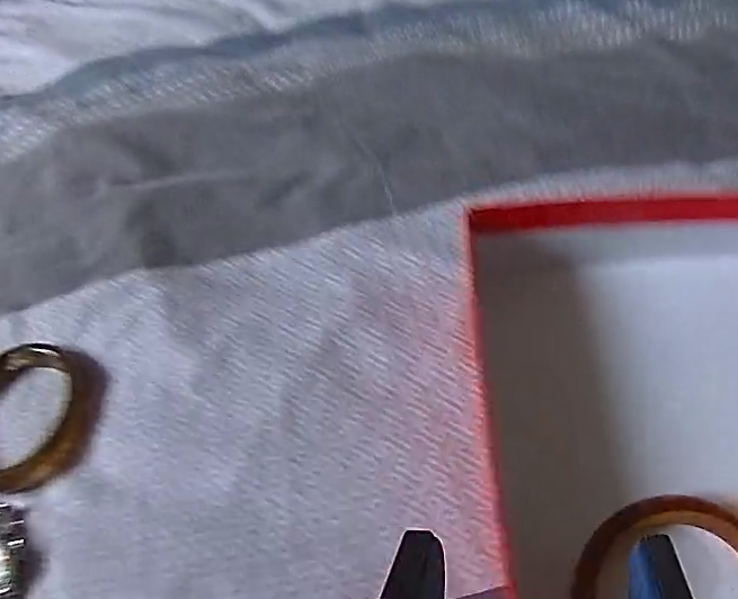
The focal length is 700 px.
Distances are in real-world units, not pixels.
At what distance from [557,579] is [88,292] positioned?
25.1 centimetres

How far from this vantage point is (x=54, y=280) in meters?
0.335

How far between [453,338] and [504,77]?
213mm

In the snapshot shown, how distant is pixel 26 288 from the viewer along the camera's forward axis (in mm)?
336

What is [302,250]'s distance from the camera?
328 millimetres

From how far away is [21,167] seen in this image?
16.33 inches

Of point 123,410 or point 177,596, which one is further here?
point 123,410

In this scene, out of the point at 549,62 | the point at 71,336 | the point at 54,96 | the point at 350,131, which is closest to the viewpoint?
the point at 71,336

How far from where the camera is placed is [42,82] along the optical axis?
0.502m

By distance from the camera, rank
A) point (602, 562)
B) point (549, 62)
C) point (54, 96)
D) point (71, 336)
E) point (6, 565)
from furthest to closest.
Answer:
point (54, 96) > point (549, 62) > point (71, 336) > point (6, 565) > point (602, 562)

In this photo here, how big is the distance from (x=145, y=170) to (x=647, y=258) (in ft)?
0.909

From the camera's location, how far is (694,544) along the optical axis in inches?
8.25

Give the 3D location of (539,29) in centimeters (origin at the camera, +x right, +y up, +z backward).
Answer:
(11.3, 19.7, -46.5)

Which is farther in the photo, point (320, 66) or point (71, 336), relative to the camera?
point (320, 66)

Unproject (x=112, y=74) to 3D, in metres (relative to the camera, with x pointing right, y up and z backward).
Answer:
(-0.201, 0.170, -0.485)

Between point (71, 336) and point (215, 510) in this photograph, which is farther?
point (71, 336)

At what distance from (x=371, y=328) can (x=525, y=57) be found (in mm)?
246

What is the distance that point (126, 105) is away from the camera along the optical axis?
1.459ft

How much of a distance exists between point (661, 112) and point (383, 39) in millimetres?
202

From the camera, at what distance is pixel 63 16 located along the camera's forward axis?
24.23 inches

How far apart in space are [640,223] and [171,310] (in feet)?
0.691

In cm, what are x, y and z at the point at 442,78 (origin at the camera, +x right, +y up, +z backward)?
(4.1, 14.0, -42.4)

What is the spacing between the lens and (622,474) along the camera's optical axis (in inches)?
9.11
